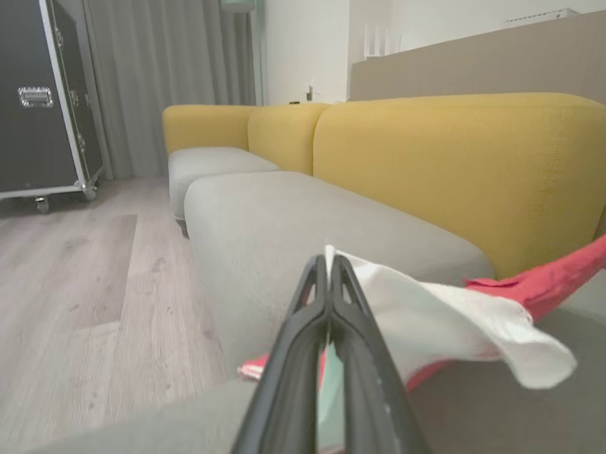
1. Quick sanity check: pixel (114,237) more than 1 m out from the camera?
Yes
2. Pixel (290,69) is how far from the camera? Measure in m. Digits only.
2.42
3. Determine whether pixel (232,227) or pixel (373,24) is closer to the camera.
pixel (232,227)
4. what's the real distance pixel (240,135) to pixel (481,438)
Measure in m. Digits only.
2.60
5. Estimate the real-world distance between pixel (114,237) and pixel (504,243). Measure in m. Digits only.
1.73
